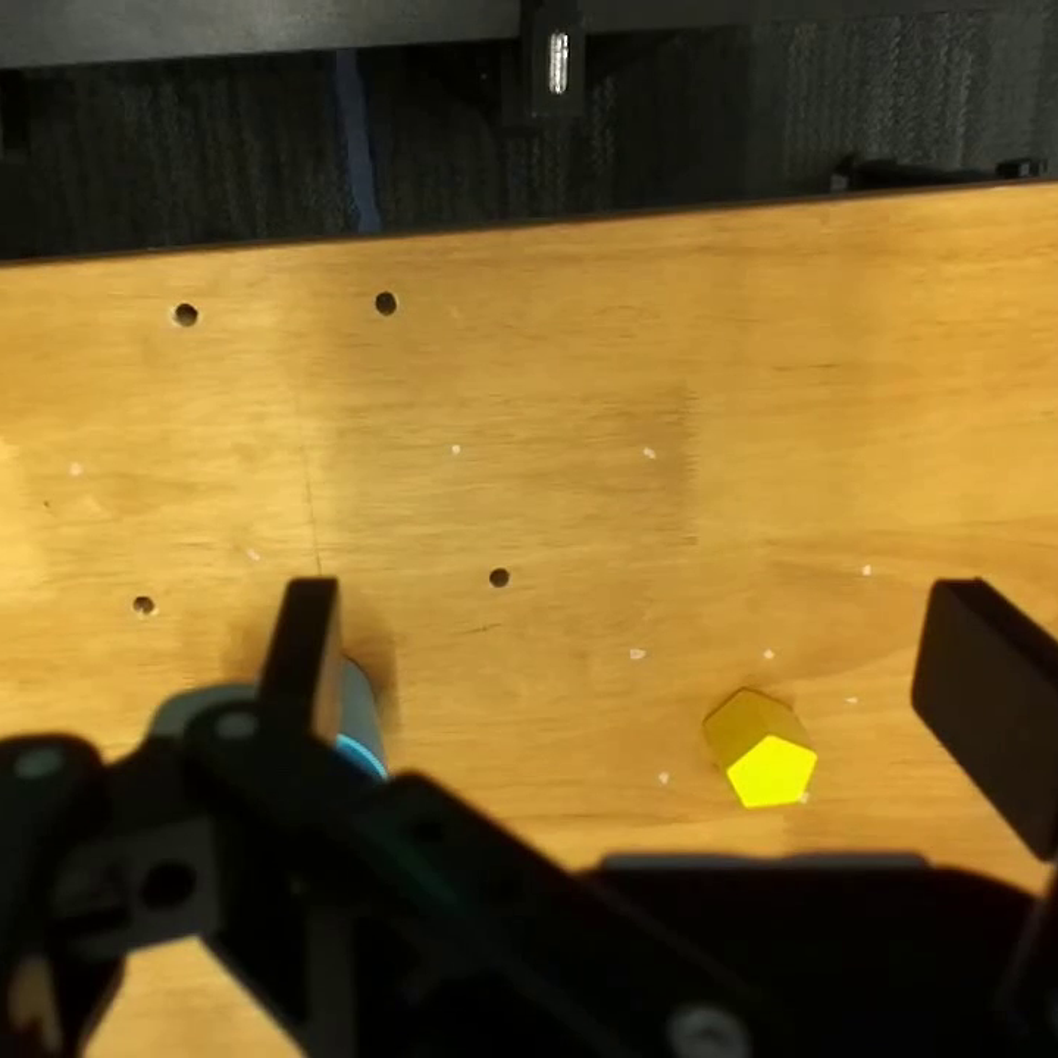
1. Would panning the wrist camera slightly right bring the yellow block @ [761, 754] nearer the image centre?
yes
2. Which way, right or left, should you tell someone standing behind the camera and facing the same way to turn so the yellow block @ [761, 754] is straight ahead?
right
